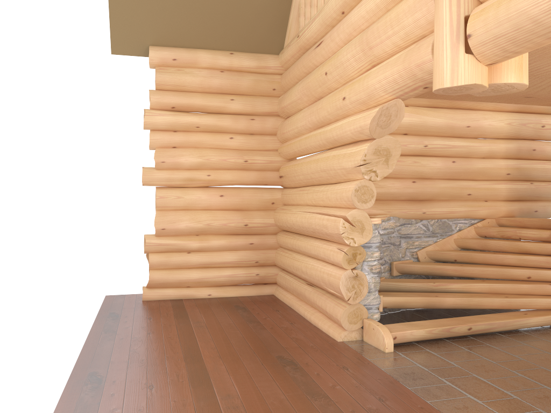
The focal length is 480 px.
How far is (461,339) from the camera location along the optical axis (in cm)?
595

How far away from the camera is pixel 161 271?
828 centimetres

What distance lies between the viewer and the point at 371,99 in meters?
5.16

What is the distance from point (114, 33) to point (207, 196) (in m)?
3.11

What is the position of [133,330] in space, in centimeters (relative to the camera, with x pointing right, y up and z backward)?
(-188, -165, -632)

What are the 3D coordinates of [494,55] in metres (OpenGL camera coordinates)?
(1.57, 1.08, -3.42)

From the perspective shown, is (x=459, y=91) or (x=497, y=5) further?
(x=459, y=91)

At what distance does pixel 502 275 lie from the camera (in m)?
6.86

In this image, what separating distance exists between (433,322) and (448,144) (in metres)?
2.97

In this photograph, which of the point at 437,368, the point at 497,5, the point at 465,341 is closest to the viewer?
the point at 497,5

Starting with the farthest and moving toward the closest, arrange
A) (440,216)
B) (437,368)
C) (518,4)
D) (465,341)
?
(440,216) > (465,341) > (437,368) > (518,4)

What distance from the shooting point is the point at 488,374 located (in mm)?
4732

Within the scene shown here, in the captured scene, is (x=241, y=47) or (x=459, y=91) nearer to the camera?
(x=459, y=91)

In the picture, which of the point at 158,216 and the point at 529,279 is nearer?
the point at 529,279

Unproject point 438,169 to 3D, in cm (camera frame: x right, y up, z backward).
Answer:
(255, 59, -747)

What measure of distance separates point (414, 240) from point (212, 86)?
4.30 meters

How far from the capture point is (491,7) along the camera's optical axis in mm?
3282

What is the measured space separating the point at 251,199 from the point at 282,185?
0.69 m

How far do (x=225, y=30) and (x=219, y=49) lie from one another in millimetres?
355

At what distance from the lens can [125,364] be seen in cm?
503

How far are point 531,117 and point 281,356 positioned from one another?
5817 mm

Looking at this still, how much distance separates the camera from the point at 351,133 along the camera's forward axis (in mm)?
5607

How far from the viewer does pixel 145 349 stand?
218 inches
